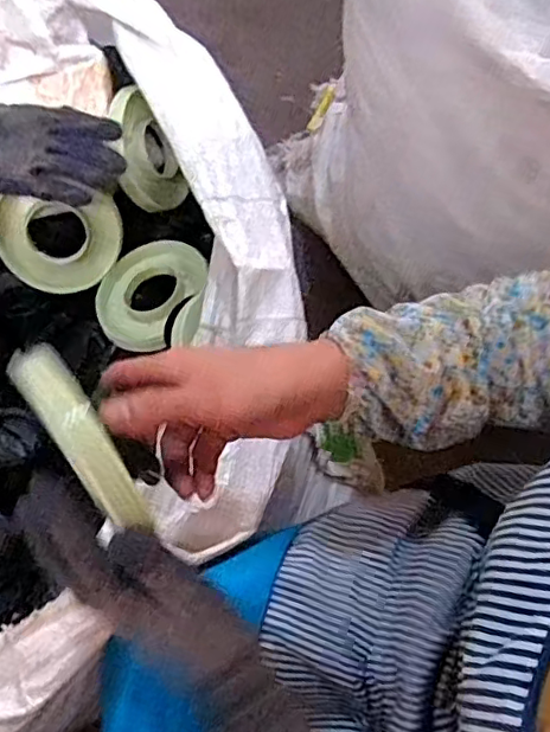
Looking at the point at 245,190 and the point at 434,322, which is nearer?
the point at 434,322

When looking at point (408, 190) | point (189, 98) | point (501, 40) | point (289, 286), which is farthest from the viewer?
point (408, 190)

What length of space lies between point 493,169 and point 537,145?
0.199ft

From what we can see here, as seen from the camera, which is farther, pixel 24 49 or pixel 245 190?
pixel 24 49

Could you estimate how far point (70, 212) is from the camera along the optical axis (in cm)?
71.0

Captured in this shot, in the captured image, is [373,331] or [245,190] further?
[245,190]

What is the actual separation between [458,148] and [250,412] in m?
0.348

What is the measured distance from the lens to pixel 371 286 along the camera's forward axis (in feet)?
3.002

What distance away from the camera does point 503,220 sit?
1.953ft

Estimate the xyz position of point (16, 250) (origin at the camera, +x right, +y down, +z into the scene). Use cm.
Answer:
(-27.4, -12.0, 71.1)

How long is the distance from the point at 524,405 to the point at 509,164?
0.221 meters

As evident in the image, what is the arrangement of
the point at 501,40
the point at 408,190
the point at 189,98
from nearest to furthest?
1. the point at 501,40
2. the point at 189,98
3. the point at 408,190

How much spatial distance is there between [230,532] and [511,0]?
42.0 cm

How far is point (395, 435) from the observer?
413 millimetres

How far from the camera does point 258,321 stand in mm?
569

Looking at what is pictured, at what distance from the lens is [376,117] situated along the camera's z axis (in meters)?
0.726

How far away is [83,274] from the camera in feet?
2.437

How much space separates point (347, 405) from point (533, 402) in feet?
0.401

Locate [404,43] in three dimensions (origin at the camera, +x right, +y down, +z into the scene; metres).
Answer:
(0.109, -0.270, 0.592)

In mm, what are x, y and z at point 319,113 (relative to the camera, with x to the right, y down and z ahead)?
(71, -406, 1124)

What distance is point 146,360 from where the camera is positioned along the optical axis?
398 millimetres

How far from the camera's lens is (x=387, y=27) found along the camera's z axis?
0.617m

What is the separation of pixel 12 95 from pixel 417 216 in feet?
1.506
